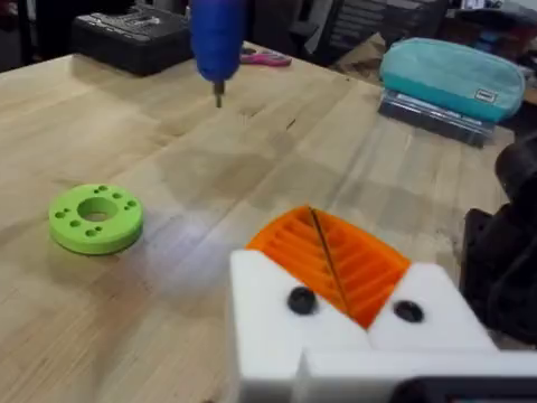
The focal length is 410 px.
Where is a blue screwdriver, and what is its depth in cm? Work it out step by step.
Pixel: (226, 38)
Edges: (195, 53), (239, 53)
Apparent size = 239 − 195 = 44 px
Physical size ≈ 3.8 cm
Distance = focal length × physical size / apparent size = 410 × 3.8 / 44 = 35.4 cm
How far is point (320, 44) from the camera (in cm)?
174.9
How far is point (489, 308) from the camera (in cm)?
37.5
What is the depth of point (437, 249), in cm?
46.6
